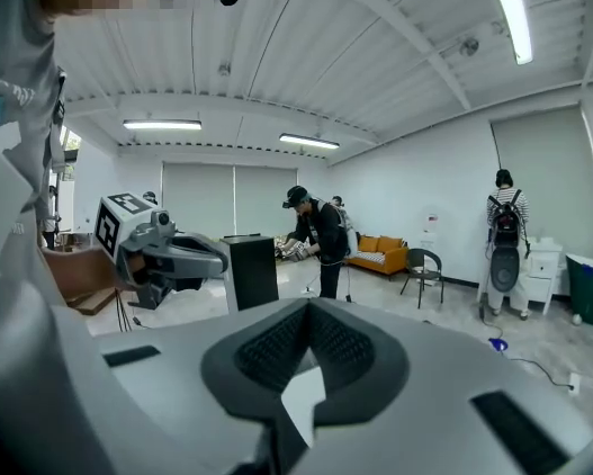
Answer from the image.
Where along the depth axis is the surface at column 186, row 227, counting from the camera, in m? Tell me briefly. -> 3.56 m.
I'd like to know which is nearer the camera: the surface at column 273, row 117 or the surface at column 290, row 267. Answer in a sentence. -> The surface at column 273, row 117 is the nearer one.
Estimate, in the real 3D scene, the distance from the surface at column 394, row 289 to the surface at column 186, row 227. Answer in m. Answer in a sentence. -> My estimate is 4.26 m.
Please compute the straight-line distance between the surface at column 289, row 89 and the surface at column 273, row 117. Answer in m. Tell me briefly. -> Looks like 0.46 m.
